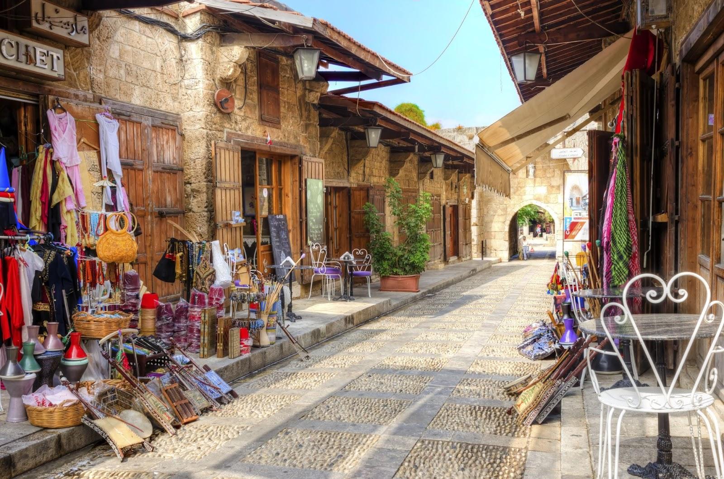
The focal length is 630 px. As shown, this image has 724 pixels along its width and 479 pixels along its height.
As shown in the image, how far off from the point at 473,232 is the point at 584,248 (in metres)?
12.9

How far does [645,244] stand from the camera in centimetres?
550

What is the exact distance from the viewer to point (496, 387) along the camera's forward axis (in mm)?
5684

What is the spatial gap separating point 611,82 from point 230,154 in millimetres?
4775

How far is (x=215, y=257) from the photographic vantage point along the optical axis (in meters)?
6.88

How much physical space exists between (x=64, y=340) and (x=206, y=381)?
1.20m

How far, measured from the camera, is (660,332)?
2.95 metres

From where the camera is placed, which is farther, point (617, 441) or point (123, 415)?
point (123, 415)

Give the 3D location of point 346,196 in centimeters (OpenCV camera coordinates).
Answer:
(-32, -93, 1339)

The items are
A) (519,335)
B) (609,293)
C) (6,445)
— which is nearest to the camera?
(6,445)

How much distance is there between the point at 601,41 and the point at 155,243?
7031 millimetres

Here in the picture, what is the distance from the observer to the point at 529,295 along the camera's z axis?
1271 centimetres

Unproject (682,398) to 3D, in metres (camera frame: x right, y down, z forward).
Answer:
(1.44, 0.72, 2.83)

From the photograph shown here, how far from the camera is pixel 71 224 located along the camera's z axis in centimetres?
593

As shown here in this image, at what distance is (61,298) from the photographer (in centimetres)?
518

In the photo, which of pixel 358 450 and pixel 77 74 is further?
pixel 77 74

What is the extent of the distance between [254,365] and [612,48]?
4.94 meters

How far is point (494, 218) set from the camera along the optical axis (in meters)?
24.2

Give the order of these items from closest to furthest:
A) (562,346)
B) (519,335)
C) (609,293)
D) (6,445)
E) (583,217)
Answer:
(6,445), (609,293), (562,346), (519,335), (583,217)

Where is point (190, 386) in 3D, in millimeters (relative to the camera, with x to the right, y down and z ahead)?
(-1443, 1239, 5297)

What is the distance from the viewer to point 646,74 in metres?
5.51

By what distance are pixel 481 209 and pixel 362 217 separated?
1169 cm

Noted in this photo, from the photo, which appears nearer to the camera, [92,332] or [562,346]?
[92,332]
